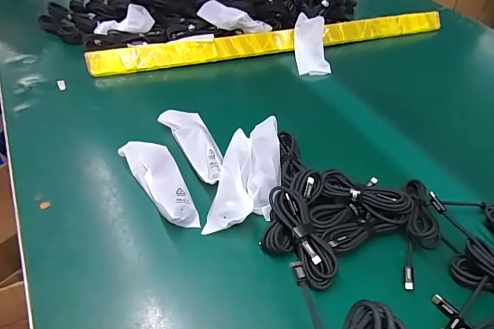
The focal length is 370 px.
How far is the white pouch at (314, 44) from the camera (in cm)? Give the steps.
Endpoints: (302, 12), (311, 75)
Actual span ≈ 12.4 cm
Span in pixels = √((311 − 302)² + (75 − 12)²) = 64 px
Distance = focal length × actual span ÷ span in pixels = 370 × 12.4 ÷ 64 = 71.7 cm
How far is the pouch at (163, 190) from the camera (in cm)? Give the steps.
Endpoints: (136, 141), (194, 227)
Actual span ≈ 12.7 cm
Span in pixels = √((194 − 136)² + (227 − 141)²) = 104 px
Distance = focal length × actual span ÷ span in pixels = 370 × 12.7 ÷ 104 = 45.2 cm
